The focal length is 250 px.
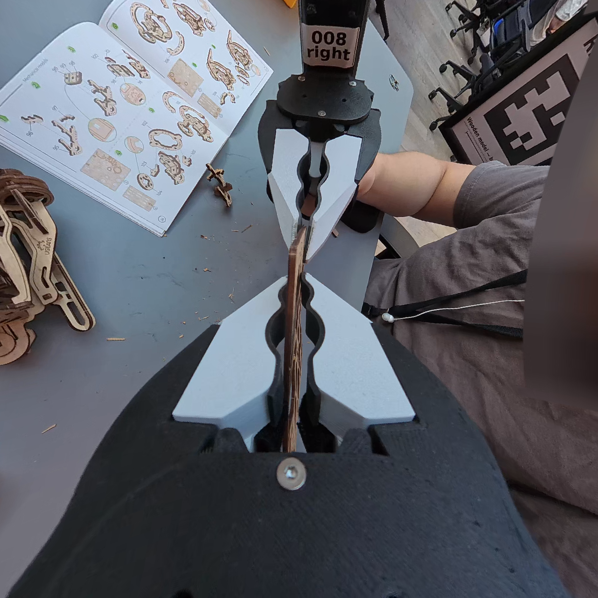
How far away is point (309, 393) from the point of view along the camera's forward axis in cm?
7.5

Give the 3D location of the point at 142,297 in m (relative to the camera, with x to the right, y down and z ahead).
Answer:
(-0.143, -0.002, 0.229)

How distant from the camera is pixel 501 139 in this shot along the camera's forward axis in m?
0.63

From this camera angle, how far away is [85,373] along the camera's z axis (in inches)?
7.86

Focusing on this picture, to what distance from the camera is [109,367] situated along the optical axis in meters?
0.21

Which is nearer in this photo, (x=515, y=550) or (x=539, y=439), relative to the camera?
(x=515, y=550)

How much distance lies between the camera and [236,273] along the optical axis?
0.28 meters

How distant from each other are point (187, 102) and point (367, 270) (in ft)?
1.05

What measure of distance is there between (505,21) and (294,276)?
3.87 m

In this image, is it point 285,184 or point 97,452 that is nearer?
point 97,452

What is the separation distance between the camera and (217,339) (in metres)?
0.09

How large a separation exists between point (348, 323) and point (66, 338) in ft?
0.74

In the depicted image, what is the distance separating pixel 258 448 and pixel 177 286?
0.18 meters

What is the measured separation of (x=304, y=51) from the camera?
0.612 feet

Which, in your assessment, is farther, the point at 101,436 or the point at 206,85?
the point at 206,85

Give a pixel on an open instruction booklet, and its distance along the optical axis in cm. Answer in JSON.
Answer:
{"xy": [106, 106], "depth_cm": 22.4}

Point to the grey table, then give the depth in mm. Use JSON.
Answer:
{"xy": [145, 291], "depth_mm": 231}

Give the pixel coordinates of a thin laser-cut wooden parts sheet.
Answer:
(294, 339)

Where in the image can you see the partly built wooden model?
[19,259]

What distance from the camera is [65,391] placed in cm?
19.2

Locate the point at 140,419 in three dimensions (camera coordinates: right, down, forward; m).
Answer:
(-0.040, 0.031, 0.064)
